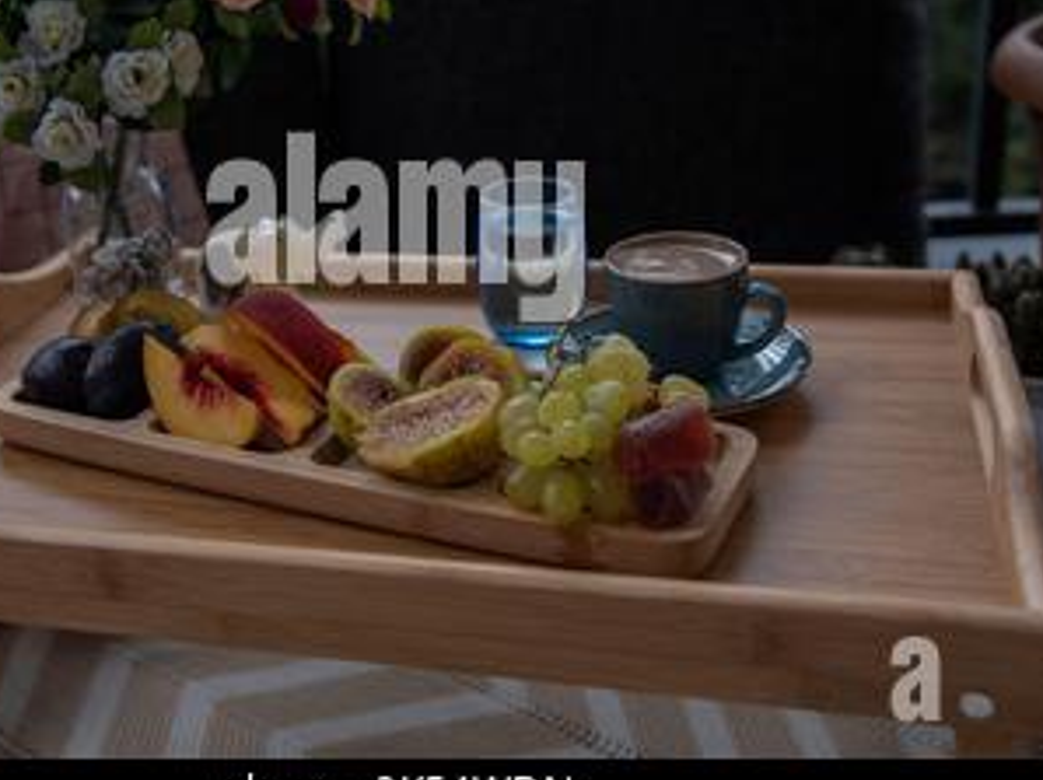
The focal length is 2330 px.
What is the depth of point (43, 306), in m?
1.21
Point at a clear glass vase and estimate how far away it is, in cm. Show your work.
Location: (120, 229)
Opposite edges: (113, 299), (131, 131)
Span in the image = √((131 − 113)² + (299 − 131)²) = 169 px
Physical span ≈ 7.9 cm
Distance = focal length × physical span ÷ span in the image = 2330 × 7.9 ÷ 169 = 108.9 cm
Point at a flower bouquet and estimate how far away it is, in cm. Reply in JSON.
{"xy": [106, 1], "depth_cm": 101.2}
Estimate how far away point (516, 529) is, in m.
0.93
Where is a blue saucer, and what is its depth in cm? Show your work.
Location: (733, 376)
Opposite edges: (568, 330), (799, 379)
Span in the image = √((799 − 568)² + (379 − 330)²) = 236 px
Physical span ≈ 10.5 cm
Distance = focal length × physical span ÷ span in the image = 2330 × 10.5 ÷ 236 = 103.7 cm
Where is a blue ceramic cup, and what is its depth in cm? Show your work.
Location: (691, 302)
Opposite edges: (607, 264), (778, 334)
Span in the image = √((778 − 607)² + (334 − 264)²) = 185 px
Physical span ≈ 8.1 cm
Distance = focal length × physical span ÷ span in the image = 2330 × 8.1 ÷ 185 = 102.0 cm
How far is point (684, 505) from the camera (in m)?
0.91
